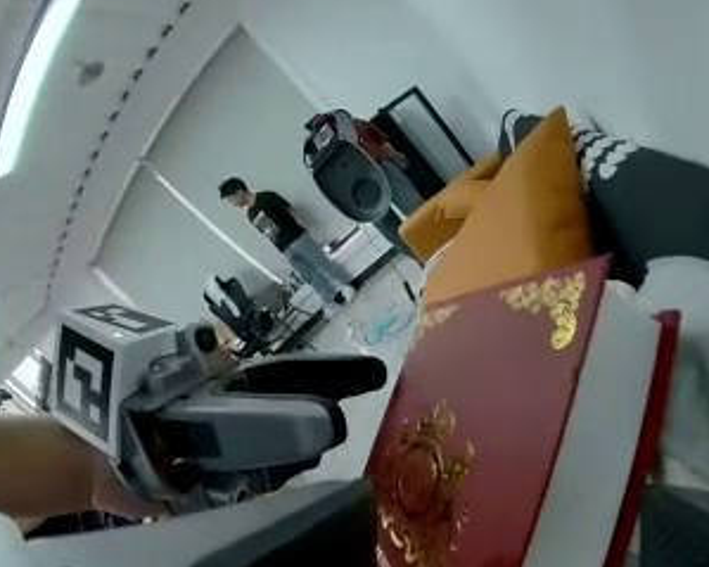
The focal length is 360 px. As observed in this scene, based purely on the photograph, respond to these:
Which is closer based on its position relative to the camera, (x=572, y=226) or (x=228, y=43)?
(x=572, y=226)

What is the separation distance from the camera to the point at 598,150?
0.373 meters

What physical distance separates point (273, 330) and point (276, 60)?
2.397m

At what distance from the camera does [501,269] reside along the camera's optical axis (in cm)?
41.1

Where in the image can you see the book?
(454,546)

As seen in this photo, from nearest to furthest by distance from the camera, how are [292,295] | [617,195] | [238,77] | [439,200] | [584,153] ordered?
[617,195], [584,153], [439,200], [238,77], [292,295]

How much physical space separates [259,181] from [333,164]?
70.57 inches

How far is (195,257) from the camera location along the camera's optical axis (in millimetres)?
4003

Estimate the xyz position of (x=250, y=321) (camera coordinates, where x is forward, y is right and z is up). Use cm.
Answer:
(375.7, -103.8, -36.0)

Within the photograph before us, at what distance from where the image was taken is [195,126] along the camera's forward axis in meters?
3.323

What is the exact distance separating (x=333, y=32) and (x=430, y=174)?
136.8 cm

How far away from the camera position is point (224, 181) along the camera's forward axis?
138.91 inches

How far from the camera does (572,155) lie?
0.414 metres

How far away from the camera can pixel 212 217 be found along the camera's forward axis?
3759 mm

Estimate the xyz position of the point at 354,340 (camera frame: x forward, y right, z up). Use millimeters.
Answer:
(2607, -9, -399)

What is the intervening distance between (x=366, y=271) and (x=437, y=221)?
223.2cm

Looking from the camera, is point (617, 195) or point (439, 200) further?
point (439, 200)

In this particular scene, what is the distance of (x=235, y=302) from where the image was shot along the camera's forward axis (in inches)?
148.32
